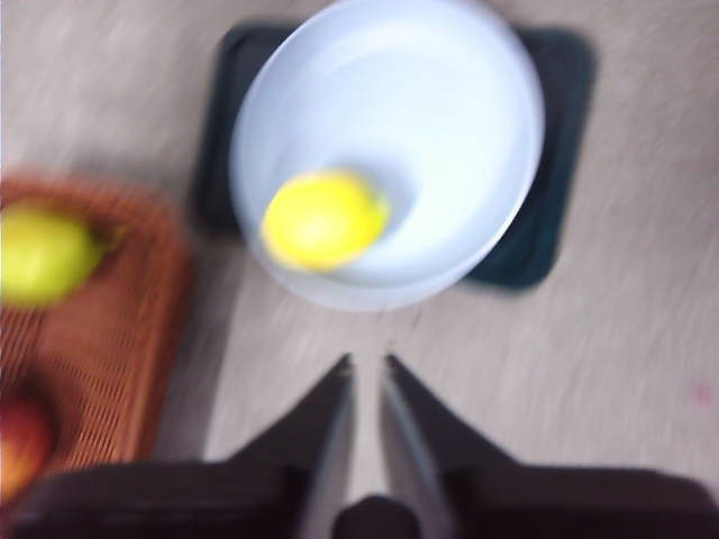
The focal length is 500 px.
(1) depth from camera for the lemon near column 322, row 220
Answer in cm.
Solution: roughly 28.9cm
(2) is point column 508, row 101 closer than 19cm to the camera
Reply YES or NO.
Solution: NO
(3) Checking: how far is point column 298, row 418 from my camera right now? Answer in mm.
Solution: roughly 96mm
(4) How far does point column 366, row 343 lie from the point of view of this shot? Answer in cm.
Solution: roughly 33.9cm
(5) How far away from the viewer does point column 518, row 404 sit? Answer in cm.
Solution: roughly 30.1cm
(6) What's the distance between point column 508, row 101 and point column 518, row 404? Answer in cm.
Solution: roughly 17.7cm
